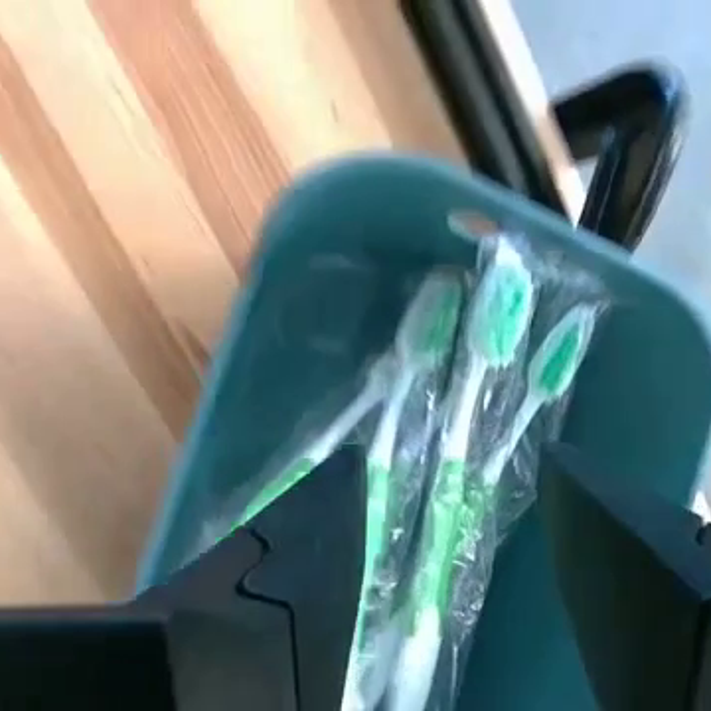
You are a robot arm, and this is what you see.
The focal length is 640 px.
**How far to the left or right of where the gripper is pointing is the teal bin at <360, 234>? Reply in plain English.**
Just about 2.4 cm to the left.

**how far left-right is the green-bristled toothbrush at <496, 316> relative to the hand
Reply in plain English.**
Around 1.6 cm to the right.

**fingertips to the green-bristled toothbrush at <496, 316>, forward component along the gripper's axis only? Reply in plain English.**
7.7 cm more.

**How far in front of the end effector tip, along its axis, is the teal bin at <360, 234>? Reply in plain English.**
10.3 cm.

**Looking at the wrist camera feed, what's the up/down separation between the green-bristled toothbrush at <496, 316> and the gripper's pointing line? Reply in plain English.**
The green-bristled toothbrush at <496, 316> is 0.2 cm up.

